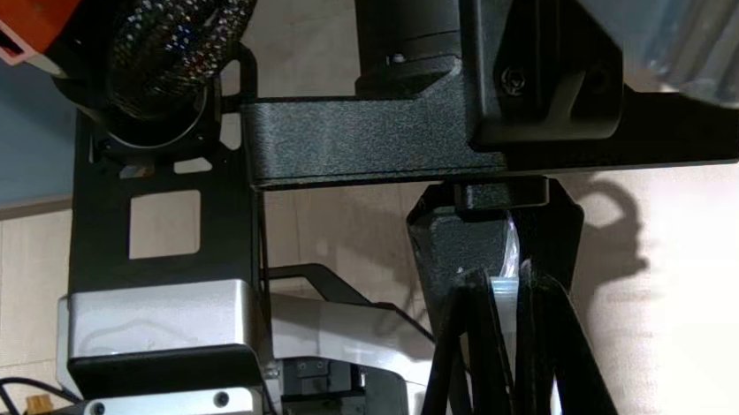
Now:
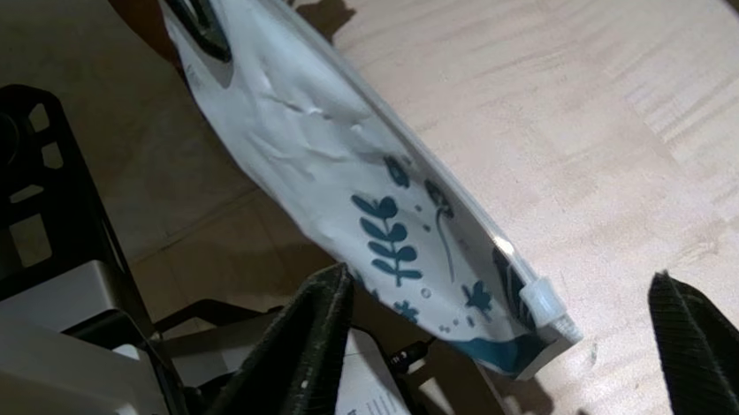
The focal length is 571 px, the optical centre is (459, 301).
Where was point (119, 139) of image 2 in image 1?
[287, 33]
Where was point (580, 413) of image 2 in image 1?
out of view
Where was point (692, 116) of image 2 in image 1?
out of view
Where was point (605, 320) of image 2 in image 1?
out of view
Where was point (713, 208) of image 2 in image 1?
out of view
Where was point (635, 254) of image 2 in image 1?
out of view
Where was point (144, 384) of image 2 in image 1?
out of view
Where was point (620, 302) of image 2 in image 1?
out of view
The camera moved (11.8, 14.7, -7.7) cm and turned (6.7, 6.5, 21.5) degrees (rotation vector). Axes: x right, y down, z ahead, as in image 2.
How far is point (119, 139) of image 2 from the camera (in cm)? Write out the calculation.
Same point in image 1: (287, 33)
Lens distortion: small
With the camera's turn undone = (287, 33) rotated by (-6.7, -6.5, -21.5) degrees = (147, 191)
Disparity in y = 191 - 139 = 52 px
Pixels from centre = 191 - 301 = -110 px
Depth = (focal length · move down - pixels from centre · move ahead) / disparity = (571 · 14.7 - (-110) · (-7.7)) / 52 = (8393.7 - 847) / 52 = 7546.7 / 52 = 145.1 cm
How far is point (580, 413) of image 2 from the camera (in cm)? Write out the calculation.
Same point in image 1: out of view, so can't triangulate
Estimated depth ≈ 25.2 cm
